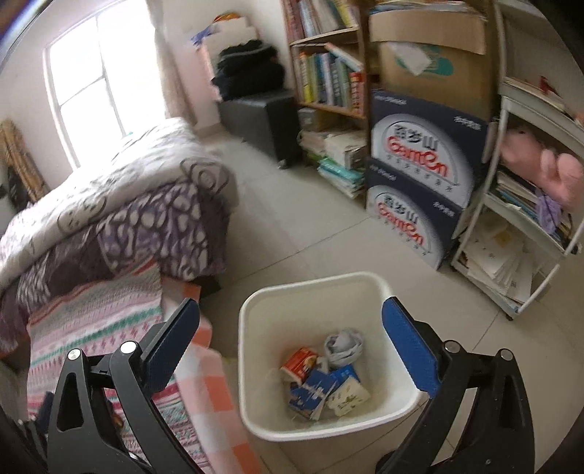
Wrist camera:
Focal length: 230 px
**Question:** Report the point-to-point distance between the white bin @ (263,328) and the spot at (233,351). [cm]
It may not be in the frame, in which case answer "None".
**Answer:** 26 cm

